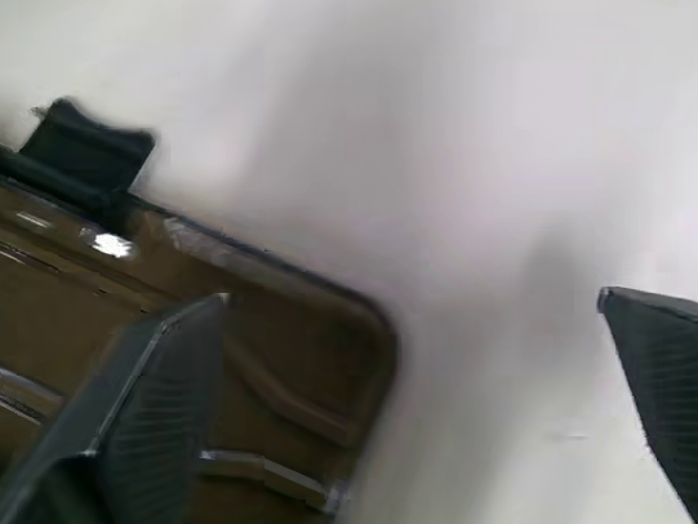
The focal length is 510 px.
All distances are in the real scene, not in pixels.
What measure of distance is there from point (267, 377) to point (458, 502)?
0.052 meters

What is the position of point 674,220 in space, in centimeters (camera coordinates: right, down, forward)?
(8.1, -1.0, 12.7)

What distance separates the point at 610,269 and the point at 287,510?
3.75 inches

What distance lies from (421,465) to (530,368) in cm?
3.4

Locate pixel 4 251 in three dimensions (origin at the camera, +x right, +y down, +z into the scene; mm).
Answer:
(-92, -3, 133)

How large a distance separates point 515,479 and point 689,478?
0.044 meters

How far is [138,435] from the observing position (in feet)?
0.206

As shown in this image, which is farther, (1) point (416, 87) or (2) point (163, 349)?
(1) point (416, 87)

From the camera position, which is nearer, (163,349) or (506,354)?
(163,349)

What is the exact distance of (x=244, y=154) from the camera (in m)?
0.137

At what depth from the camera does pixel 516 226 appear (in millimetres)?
129

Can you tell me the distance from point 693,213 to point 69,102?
0.553 feet

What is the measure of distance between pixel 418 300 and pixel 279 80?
7.2 centimetres

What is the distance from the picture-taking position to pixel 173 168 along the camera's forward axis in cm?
13.6

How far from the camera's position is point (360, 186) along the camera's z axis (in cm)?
13.3

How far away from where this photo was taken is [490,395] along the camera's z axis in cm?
11.8

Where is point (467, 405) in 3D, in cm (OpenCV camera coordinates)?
(2.7, 3.3, 11.7)

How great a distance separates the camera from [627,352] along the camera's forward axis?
0.299 ft

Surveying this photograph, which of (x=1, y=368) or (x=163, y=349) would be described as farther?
(x=1, y=368)

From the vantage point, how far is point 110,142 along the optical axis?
0.456ft

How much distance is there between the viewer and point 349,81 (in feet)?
0.464
